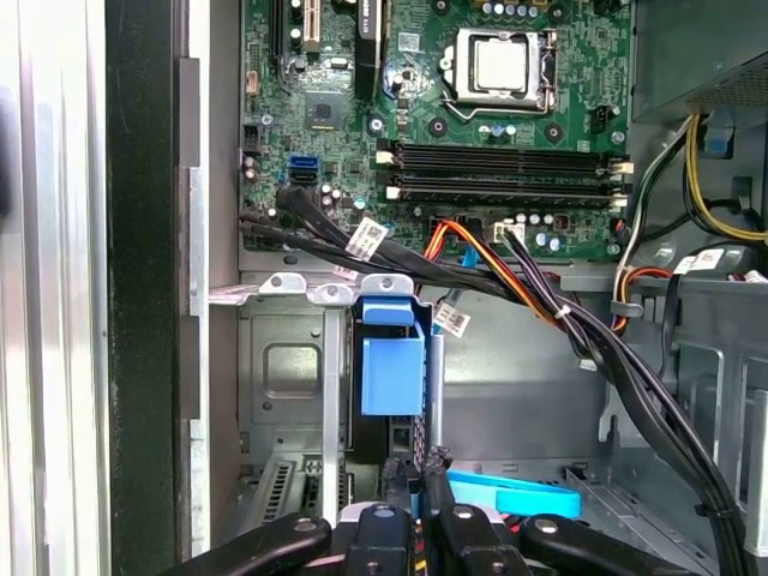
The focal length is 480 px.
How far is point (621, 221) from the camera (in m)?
0.300
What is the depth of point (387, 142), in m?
0.277
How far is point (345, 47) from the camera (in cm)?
29.0
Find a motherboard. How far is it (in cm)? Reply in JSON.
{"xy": [417, 113], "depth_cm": 29.6}
